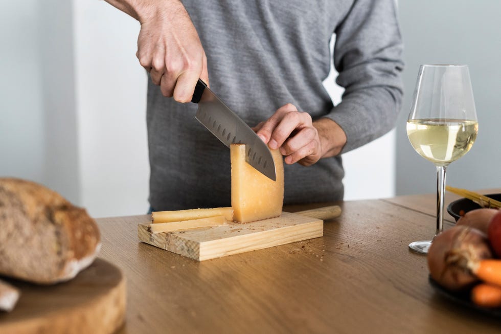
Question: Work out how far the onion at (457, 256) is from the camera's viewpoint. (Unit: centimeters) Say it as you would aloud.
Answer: eighty-four centimetres

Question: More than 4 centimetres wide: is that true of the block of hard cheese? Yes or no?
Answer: yes

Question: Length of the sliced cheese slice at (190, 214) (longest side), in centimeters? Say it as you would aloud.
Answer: eleven centimetres

